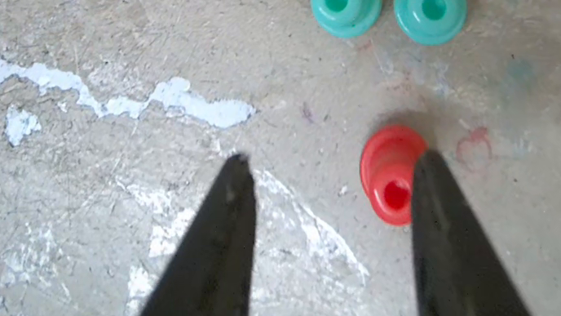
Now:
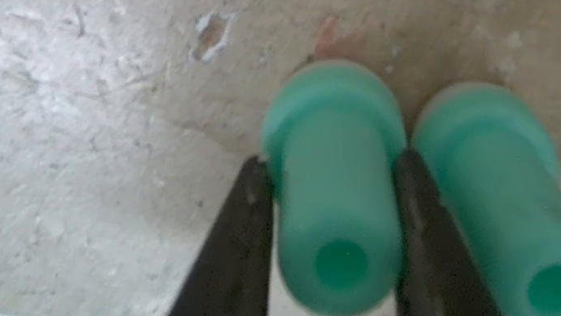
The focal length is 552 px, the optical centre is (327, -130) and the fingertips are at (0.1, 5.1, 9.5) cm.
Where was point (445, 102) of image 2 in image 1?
out of view
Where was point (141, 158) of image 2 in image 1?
[262, 9]
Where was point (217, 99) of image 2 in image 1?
out of view
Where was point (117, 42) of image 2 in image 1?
out of view
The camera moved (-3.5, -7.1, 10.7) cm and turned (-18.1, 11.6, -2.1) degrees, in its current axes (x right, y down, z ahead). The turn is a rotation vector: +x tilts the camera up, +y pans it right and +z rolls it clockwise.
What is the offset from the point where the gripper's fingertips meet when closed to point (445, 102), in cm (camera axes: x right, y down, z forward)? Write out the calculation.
Match in image 1: out of view, so can't triangulate
Depth by eye: about 10.4 cm
Right of the camera: about 2.2 cm
Down from the camera: about 4.1 cm
From the fingertips = (right, down, depth) - fingertips = (2.2, 4.1, 10.4) - (0.1, 5.1, 9.5) = (2.1, -1.0, 0.9) cm
Is that point where the fingertips would close? maybe
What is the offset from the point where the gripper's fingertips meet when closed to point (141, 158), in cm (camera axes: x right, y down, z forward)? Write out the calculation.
Match in image 1: (262, 9)
Lens distortion: small
With the camera's turn undone = (262, 9) rotated by (18.1, -11.6, 2.1) degrees = (145, -171)
Disparity in y = -171 - 158 = -329 px
Pixels from centre = -171 - (-130) = -41 px
Depth = (focal length * move down - pixels from centre * move ahead) / disparity = (552 * (-7.1) - (-41) * 10.7) / (-329) = (-3919.2 - (-438.7)) / (-329) = -3480.5 / (-329) = 10.6 cm
Right of the camera: about -3.6 cm
Down from the camera: about 5.2 cm
From the fingertips = (right, down, depth) - fingertips = (-3.6, 5.2, 10.6) - (0.1, 5.1, 9.5) = (-3.7, 0.1, 1.1) cm
Is that point where the fingertips would close? maybe
